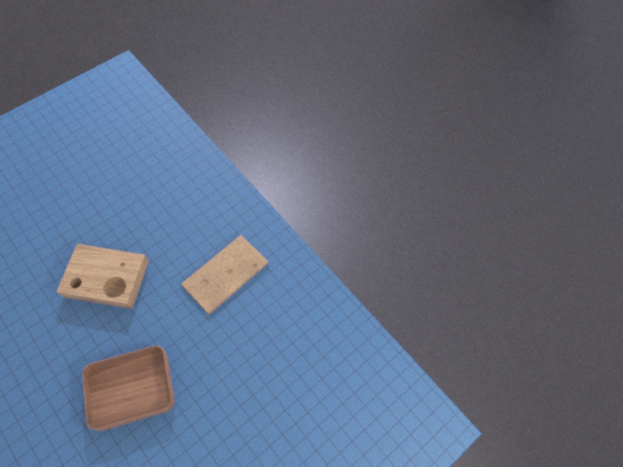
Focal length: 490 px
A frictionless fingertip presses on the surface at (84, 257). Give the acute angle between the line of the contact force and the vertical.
roughly 0°
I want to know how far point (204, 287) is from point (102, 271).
roughly 23 centimeters
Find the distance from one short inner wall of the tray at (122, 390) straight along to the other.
roughly 16 centimeters
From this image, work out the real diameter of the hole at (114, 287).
roughly 5 centimeters
